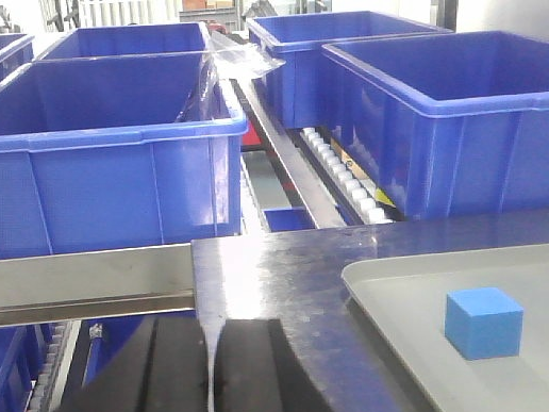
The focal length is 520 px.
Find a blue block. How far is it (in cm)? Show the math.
Pixel: (483, 319)
Endpoints: (484, 287), (484, 358)
Apparent size = 358 − 287 = 71 px
Real size ≈ 4.8 cm
Distance from the camera = focal length × real size ÷ apparent size = 520 × 4.8 ÷ 71 = 35.2 cm
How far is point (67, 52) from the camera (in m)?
1.243
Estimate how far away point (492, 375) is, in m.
0.342
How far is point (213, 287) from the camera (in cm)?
49.4
